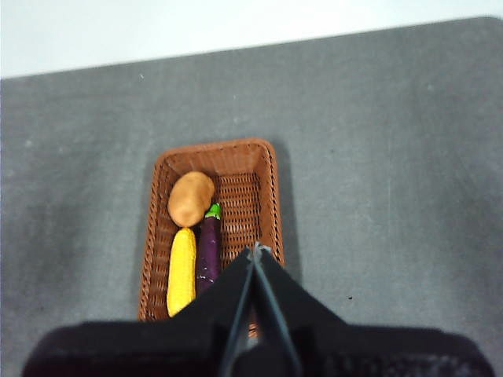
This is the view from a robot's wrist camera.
What's the minimum gripper opening that fits around the orange-brown potato in centimetres? A rough figure will do. Just the number.
Answer: 6
How big is the orange-brown potato along its longest side in centimetres? A rough figure will do. Just the number.
Answer: 9
Give the 3D distance separating the dark purple eggplant seen at (208, 250) and the yellow corn cob seen at (181, 272). [centimetres] A rough figure will do. Just the number.
Answer: 5
Camera distance of the yellow corn cob in centimetres? A rough figure will do. Just the number.
Answer: 49
Give me the direct distance from the basket seen at (239, 208) to the orange-brown potato seen at (191, 198). [centimetres] A rough figure will do. Just the number.
Answer: 9
